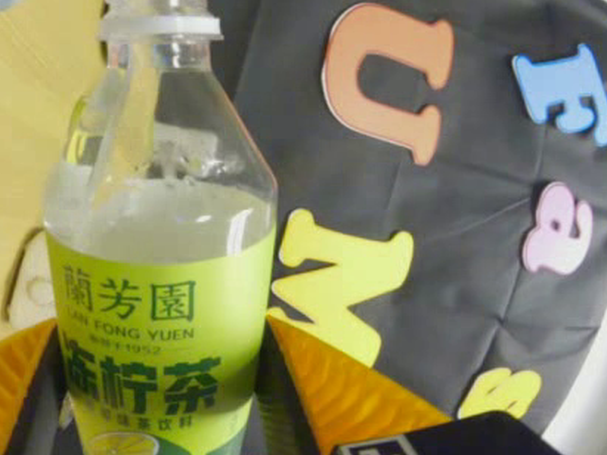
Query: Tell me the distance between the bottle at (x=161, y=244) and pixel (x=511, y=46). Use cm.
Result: ~109.9 cm.
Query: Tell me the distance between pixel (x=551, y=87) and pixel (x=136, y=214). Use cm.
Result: ~118.1 cm.
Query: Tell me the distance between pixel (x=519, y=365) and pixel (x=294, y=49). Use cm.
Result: ~104.3 cm.
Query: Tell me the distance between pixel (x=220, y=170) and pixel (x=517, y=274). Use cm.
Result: ~109.4 cm.
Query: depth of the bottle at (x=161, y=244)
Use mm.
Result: ~105 mm.
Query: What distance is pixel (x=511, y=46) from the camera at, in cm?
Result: ~95.5 cm.
